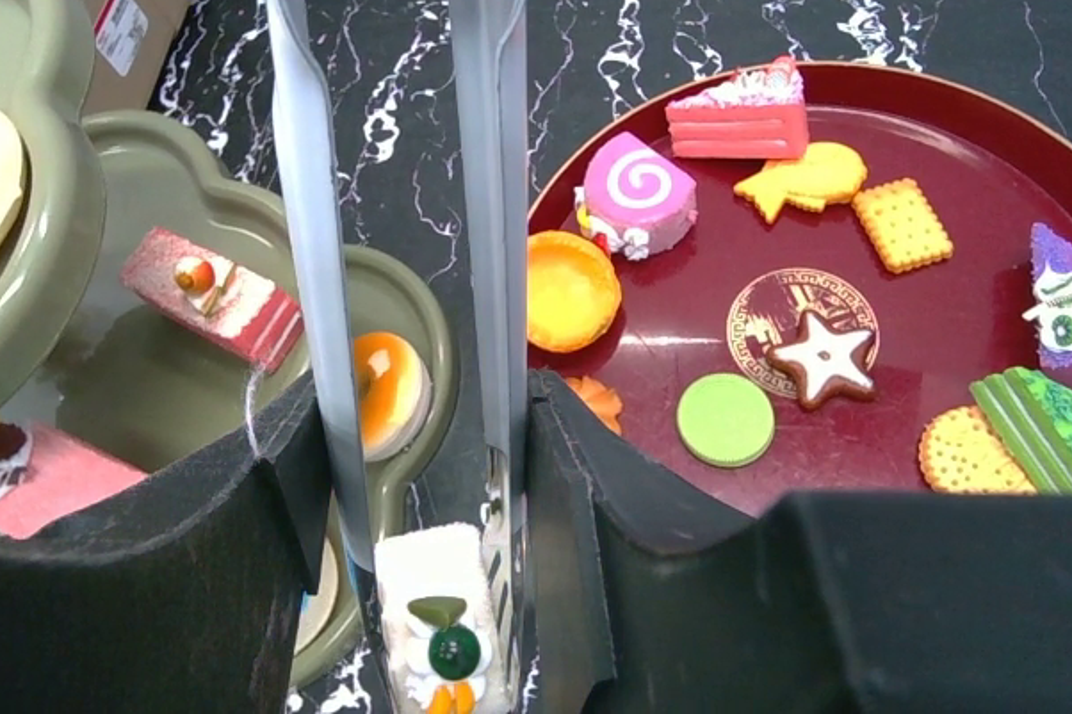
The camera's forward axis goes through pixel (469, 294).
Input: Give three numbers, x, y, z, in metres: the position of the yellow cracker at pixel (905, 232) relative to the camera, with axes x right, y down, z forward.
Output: (0.216, -0.031, 0.380)
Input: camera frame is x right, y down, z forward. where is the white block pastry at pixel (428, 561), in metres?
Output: (-0.007, 0.043, 0.125)
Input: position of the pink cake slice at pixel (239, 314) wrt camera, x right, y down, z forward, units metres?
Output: (-0.082, 0.007, 0.276)
